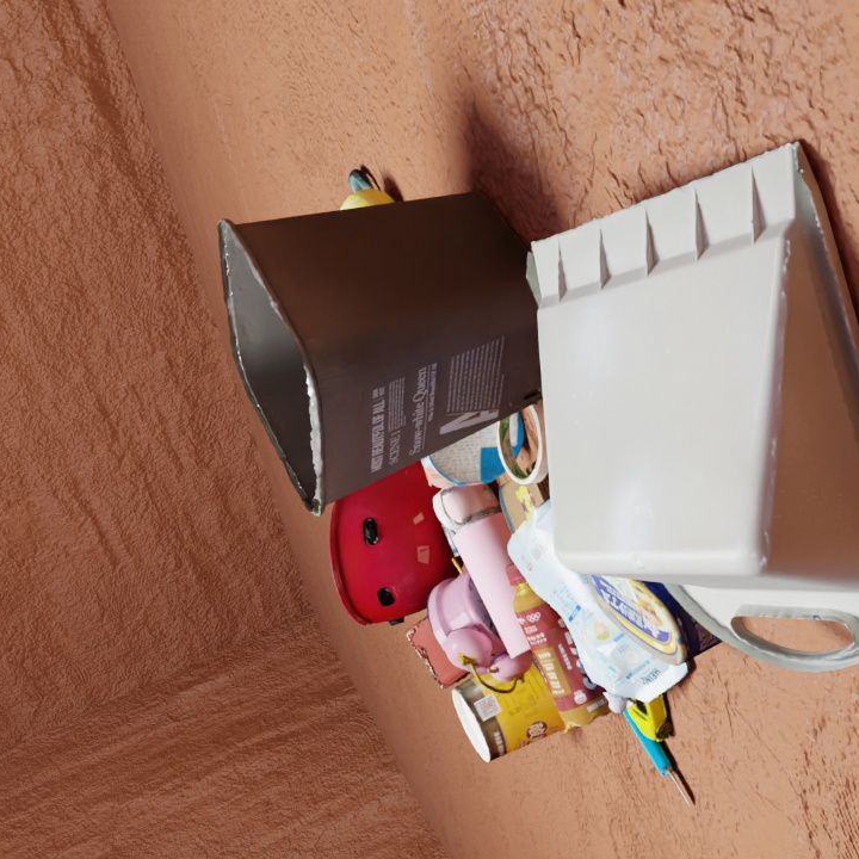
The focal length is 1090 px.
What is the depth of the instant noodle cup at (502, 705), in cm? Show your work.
Edges: (462, 727), (549, 691)
Actual size ~ 11.0 cm
Apparent size = sqrt((549 - 462)**2 + (727 - 691)**2) = 94 px
Depth = focal length * actual size / apparent size = 1090 * 11.0 / 94 = 127.6 cm
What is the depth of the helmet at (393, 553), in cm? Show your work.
Edges: (371, 484), (406, 617)
Actual size ~ 16.6 cm
Apparent size = sqrt((406 - 371)**2 + (617 - 484)**2) = 138 px
Depth = focal length * actual size / apparent size = 1090 * 16.6 / 138 = 131.1 cm
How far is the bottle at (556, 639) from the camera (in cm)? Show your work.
Edges: (510, 564), (591, 723)
Actual size ~ 18.1 cm
Apparent size = sqrt((591 - 510)**2 + (723 - 564)**2) = 178 px
Depth = focal length * actual size / apparent size = 1090 * 18.1 / 178 = 110.8 cm
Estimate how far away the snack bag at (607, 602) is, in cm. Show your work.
Edges: (538, 507), (663, 694)
Actual size ~ 19.6 cm
Apparent size = sqrt((663 - 538)**2 + (694 - 507)**2) = 225 px
Depth = focal length * actual size / apparent size = 1090 * 19.6 / 225 = 95.0 cm
